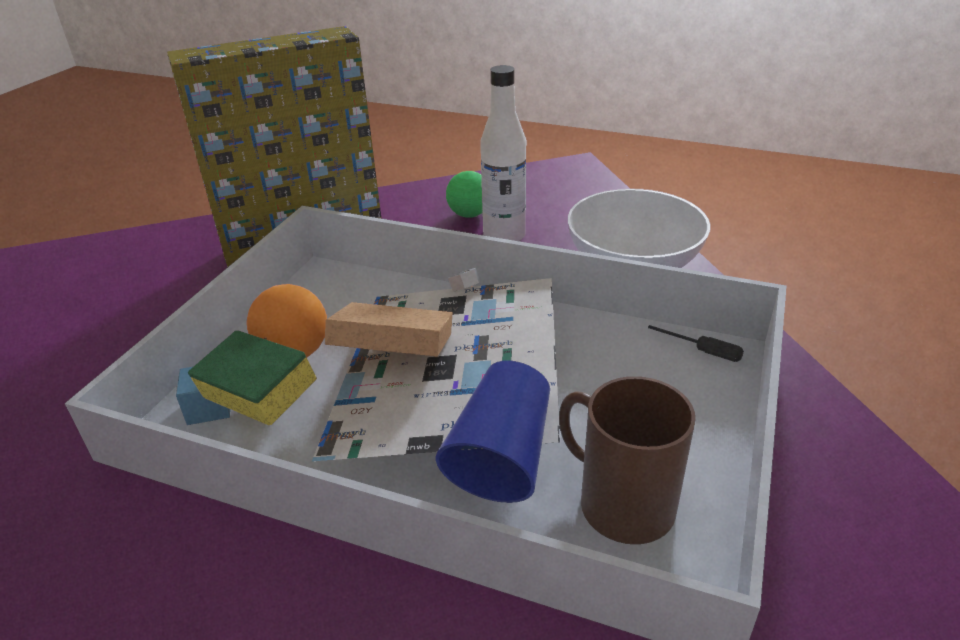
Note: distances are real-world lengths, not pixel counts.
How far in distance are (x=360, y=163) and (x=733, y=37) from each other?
2.321 metres

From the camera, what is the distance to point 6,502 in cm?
66.7

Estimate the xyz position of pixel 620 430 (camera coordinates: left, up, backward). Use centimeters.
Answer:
(-12.3, -9.7, -63.8)

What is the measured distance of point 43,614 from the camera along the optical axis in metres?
0.574

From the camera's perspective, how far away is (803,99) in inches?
111.05

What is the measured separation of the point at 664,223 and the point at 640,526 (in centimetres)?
51.1

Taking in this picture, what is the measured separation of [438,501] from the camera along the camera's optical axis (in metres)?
0.649

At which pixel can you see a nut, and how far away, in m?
(464, 279), 0.834 m

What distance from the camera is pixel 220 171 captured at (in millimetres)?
894

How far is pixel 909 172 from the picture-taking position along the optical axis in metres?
2.785

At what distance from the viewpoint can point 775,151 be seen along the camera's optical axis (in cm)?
297.2

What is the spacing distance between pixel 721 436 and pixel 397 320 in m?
0.332

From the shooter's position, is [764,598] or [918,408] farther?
[918,408]

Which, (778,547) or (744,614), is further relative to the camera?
(778,547)

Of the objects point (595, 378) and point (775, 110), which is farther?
point (775, 110)

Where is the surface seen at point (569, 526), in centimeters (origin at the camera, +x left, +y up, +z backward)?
(-7.6, -17.6, -62.3)

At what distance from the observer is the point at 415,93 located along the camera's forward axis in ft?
11.349

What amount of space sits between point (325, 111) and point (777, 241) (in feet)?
6.255
